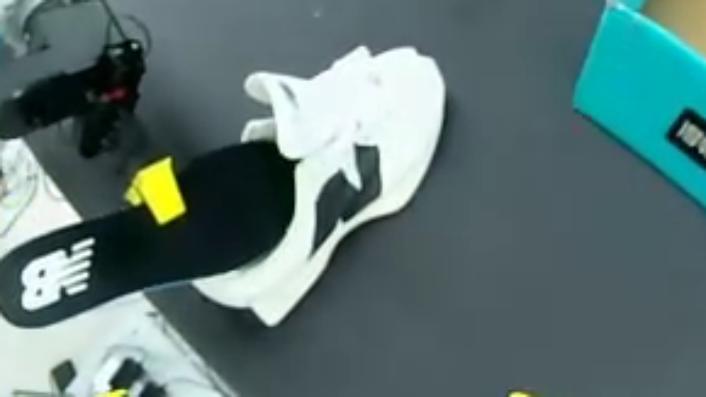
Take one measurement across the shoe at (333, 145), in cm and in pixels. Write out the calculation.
Real size ≈ 22.8 cm
Edge pixels: (292, 308), (358, 48)
Size in the image = √((358 − 292)² + (308 − 48)²) = 268 px
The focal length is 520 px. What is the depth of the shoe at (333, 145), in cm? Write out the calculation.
Depth = focal length × real size / size in the image = 520 × 22.8 / 268 = 44.2 cm
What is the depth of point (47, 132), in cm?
59.5
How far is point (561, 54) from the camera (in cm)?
48.4
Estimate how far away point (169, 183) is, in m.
0.342
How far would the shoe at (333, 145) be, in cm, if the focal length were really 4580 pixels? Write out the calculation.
Depth = focal length × real size / size in the image = 4580 × 22.8 / 268 = 389.6 cm
